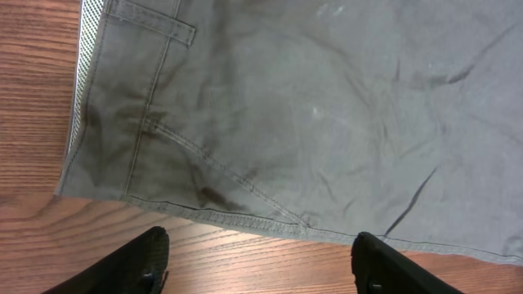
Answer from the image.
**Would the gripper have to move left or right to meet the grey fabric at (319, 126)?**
right

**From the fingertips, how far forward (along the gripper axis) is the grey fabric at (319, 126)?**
approx. 5.1 in

